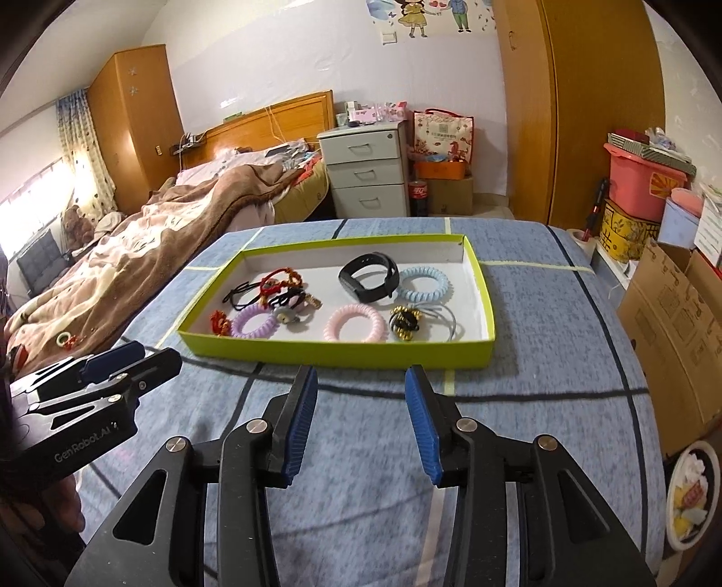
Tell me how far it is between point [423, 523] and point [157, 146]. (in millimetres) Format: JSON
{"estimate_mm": 2647}
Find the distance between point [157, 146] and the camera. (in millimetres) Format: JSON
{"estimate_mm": 1560}
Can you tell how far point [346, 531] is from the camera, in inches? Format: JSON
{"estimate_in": 5}
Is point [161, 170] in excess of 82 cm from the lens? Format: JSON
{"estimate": true}
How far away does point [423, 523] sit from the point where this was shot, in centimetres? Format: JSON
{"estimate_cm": 12}
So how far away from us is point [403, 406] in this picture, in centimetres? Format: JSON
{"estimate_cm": 18}
